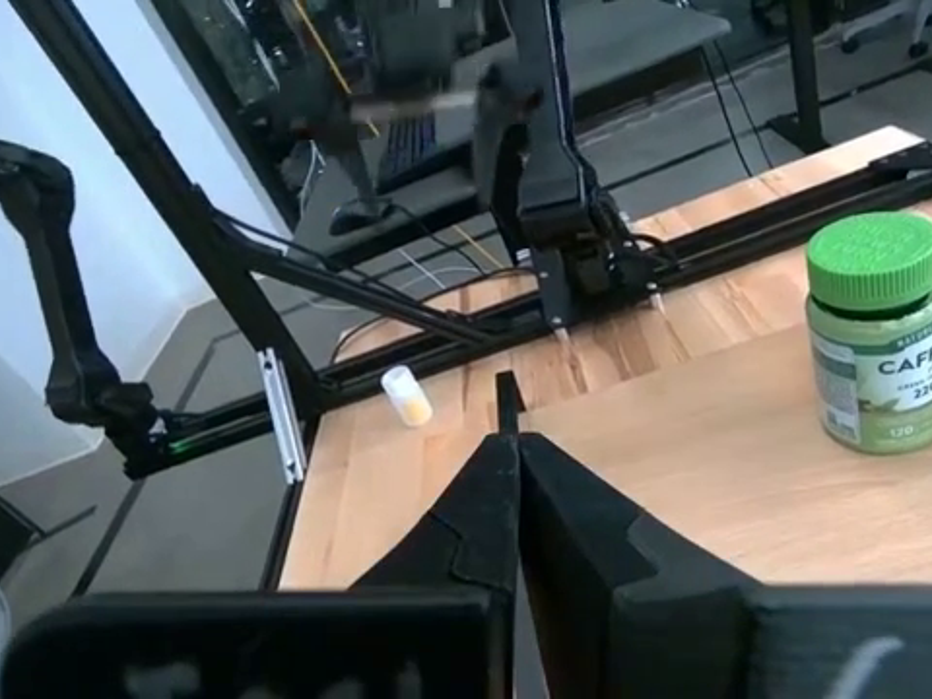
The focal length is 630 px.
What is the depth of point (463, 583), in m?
0.059
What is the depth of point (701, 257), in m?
0.683
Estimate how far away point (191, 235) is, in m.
0.627
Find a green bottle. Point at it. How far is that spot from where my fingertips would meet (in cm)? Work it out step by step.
Where the fingertips would meet: pixel (523, 456), depth ≈ 10.9 cm
Green bottle: pixel (874, 307), depth ≈ 23.2 cm
Ahead = object depth - fingertip depth = 23.2 - 10.9 = 12.3 cm
Right of the fingertips ≈ 14.3 cm
Down from the fingertips ≈ -3.4 cm
Straight-line distance = sqrt(ahead^2 + right^2 + down^2) = sqrt(12.3^2 + 14.3^2 + (-3.4)^2) = 19.2 cm
